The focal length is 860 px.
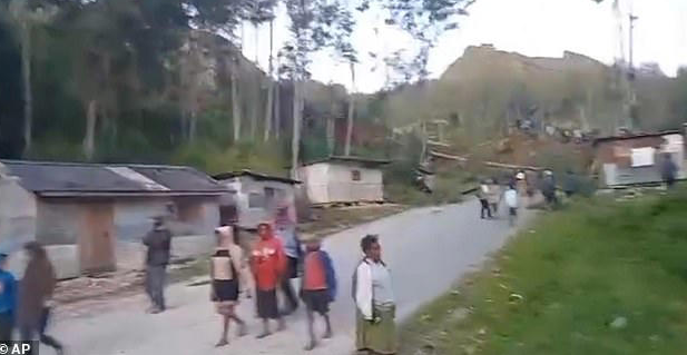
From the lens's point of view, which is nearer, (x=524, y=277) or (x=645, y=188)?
(x=524, y=277)

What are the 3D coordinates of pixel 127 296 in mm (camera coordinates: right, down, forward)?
(-1093, 603, 4370)

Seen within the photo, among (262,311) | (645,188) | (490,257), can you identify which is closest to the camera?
(262,311)

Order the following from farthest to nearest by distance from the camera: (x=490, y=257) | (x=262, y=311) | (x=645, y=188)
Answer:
1. (x=645, y=188)
2. (x=490, y=257)
3. (x=262, y=311)

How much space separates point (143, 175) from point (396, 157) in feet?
5.47

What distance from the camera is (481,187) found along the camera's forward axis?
5.58 meters

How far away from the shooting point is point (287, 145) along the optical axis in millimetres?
5153

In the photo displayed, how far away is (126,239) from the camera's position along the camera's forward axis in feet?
14.8

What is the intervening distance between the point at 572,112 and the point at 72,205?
133 inches

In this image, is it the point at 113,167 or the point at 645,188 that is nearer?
the point at 113,167

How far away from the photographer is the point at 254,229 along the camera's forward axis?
480cm

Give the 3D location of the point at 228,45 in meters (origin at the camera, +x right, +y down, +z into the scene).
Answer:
(-0.67, -0.78, 5.05)

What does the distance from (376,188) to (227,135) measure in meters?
1.08

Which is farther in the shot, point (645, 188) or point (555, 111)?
point (645, 188)

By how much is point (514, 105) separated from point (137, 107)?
98.6 inches

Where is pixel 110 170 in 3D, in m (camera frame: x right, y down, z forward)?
(-1.25, -0.04, 4.65)

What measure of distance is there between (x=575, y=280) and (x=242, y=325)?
100 inches

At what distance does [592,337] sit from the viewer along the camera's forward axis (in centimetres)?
492

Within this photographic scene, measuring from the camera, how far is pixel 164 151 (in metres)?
4.83

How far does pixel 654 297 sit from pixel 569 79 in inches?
62.6

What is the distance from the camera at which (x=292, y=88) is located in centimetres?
520

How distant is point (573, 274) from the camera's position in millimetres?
6045

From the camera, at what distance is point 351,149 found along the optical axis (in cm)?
544
